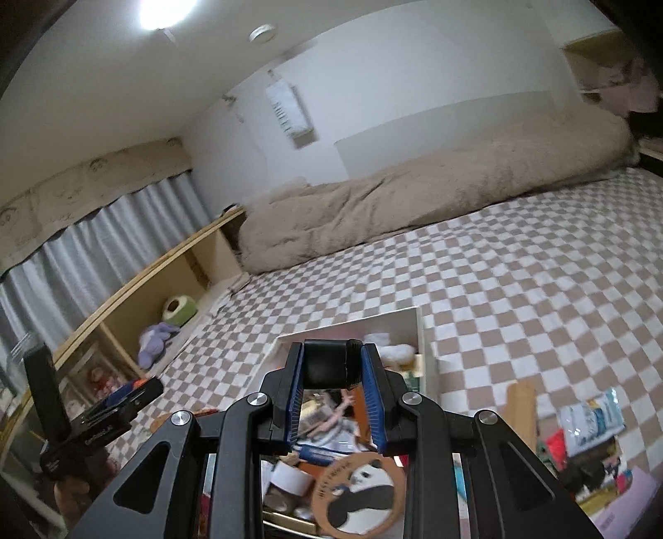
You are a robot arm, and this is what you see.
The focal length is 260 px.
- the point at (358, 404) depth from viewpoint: 29.0cm
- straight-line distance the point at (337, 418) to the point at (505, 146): 96.9cm
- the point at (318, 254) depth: 103.5cm
